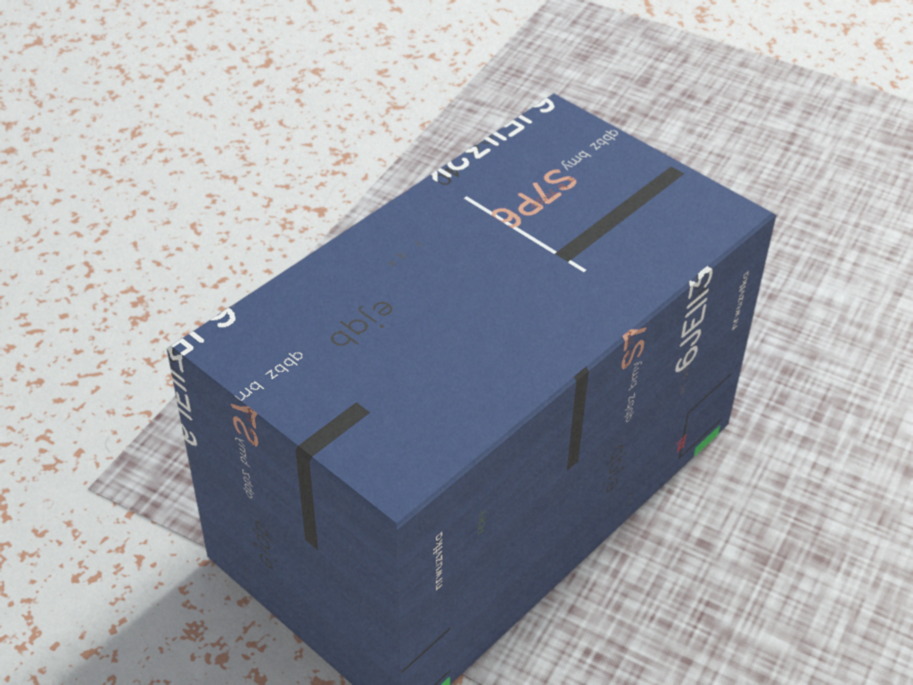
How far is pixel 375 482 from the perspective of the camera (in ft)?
0.865

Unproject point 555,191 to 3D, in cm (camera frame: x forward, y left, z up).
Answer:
(32.3, -2.2, 3.4)

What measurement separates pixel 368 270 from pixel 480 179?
0.039 meters

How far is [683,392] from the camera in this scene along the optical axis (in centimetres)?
33.3

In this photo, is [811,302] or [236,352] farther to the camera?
[811,302]

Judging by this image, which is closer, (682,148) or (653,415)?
(653,415)

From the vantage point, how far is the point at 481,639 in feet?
1.038

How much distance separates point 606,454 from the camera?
31.6cm

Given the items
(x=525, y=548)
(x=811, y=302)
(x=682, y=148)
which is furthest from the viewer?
(x=682, y=148)

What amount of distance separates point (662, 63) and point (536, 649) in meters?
0.237

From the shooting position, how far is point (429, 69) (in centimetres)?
48.2

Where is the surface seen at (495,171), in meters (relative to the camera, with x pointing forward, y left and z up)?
(0.327, -0.009, 0.039)

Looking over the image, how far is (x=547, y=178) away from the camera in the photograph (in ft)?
1.069

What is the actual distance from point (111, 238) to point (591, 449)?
0.181 metres

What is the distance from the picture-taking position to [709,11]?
1.669 ft

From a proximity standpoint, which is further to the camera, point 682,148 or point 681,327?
point 682,148

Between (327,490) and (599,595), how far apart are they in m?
0.093

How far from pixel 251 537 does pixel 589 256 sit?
0.316ft

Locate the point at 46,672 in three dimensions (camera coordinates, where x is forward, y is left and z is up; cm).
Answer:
(31.9, 9.2, -7.4)

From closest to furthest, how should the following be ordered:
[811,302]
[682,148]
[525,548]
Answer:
[525,548] → [811,302] → [682,148]

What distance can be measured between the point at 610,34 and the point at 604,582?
9.08 inches

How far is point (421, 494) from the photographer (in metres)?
0.262

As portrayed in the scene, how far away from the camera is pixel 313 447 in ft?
0.884
